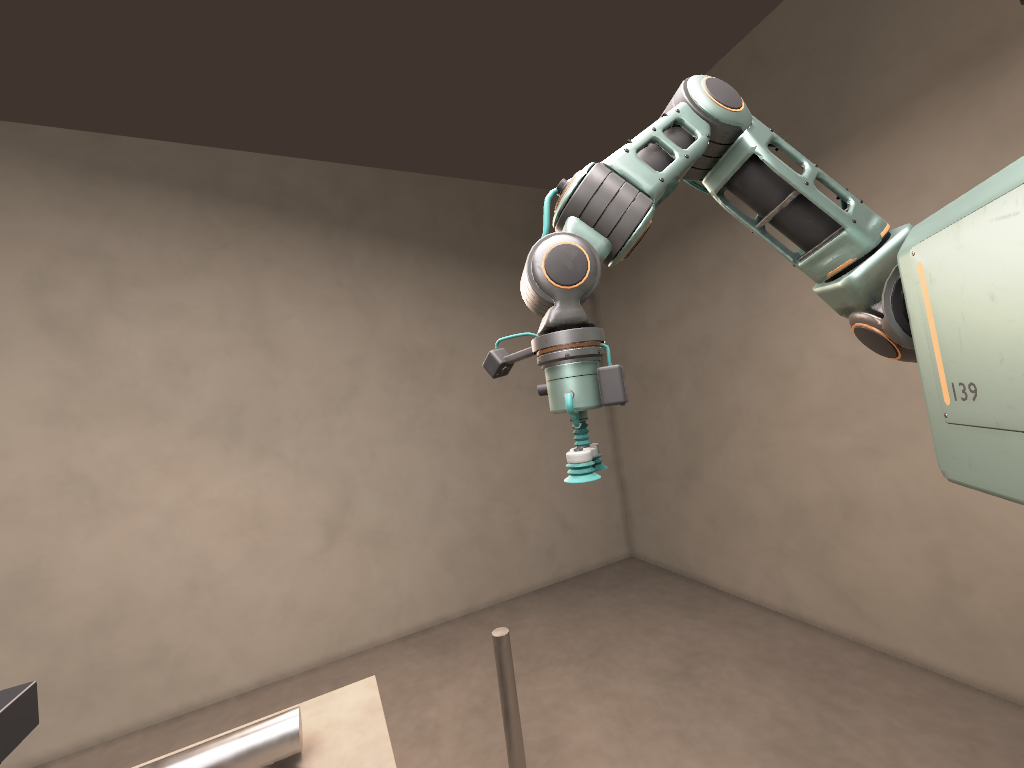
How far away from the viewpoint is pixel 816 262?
525 mm

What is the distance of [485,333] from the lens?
2378 mm

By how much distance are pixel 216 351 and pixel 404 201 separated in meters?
1.198

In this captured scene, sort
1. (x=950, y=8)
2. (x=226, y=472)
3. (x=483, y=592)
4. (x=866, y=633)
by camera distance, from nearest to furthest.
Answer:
(x=950, y=8) < (x=866, y=633) < (x=226, y=472) < (x=483, y=592)

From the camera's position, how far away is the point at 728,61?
1762 mm

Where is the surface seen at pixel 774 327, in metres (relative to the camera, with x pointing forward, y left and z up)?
(1.693, -1.074, 0.231)

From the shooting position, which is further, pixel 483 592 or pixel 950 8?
pixel 483 592

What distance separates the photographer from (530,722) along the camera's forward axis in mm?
1354

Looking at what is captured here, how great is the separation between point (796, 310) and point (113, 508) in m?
2.780

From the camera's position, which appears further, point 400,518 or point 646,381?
point 646,381

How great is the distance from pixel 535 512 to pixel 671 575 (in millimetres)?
815

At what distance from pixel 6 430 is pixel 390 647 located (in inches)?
67.70

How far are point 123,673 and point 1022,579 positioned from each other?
117.56 inches

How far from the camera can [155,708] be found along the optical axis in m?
1.608

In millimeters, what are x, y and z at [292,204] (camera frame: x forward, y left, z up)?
(2023, 1073, 877)

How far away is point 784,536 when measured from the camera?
173.7 centimetres

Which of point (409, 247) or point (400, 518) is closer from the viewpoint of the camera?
point (400, 518)

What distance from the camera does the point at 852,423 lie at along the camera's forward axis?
1.478 metres

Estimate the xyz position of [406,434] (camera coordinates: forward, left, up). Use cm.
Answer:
(212.7, 54.2, -26.0)

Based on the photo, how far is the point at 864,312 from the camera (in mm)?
521

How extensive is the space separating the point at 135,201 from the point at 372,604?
81.30 inches

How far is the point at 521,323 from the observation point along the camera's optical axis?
8.153ft

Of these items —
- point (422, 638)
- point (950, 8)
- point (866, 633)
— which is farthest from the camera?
point (422, 638)
